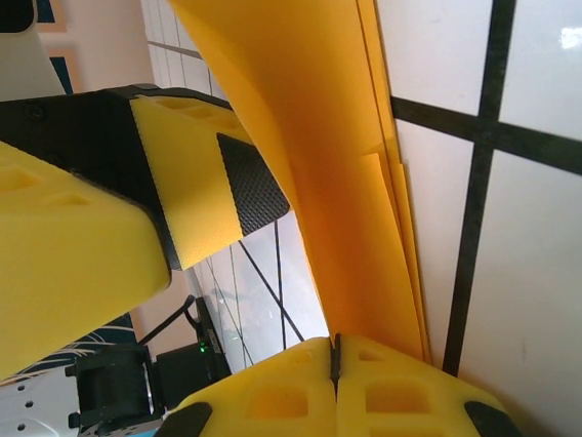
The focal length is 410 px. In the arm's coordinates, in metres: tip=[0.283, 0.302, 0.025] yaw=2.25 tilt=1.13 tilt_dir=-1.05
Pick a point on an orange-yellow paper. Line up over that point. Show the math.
Orange-yellow paper: pixel (279, 28)
Where the gripper would land: (387, 341)
Error right in the image ≈ -0.019 m
Error up in the image ≈ 0.072 m
Image right, in the arm's axes = (cos(yaw), sin(yaw)) = (cos(2.25), sin(2.25)) = (-0.628, 0.778)
Image up, in the arm's axes = (-sin(yaw), cos(yaw)) = (-0.778, -0.628)
Move = error right * image right + error up * image up = -0.019 * (-0.628, 0.778) + 0.072 * (-0.778, -0.628) = (-0.044, -0.060) m
Target = tip + move = (0.283, 0.302) + (-0.044, -0.060) = (0.239, 0.242) m
Length of the move = sqrt((-0.044)^2 + (-0.060)^2) = 0.074 m
Already lined up (within 0.02 m)? 0.074 >= 0.02, so no
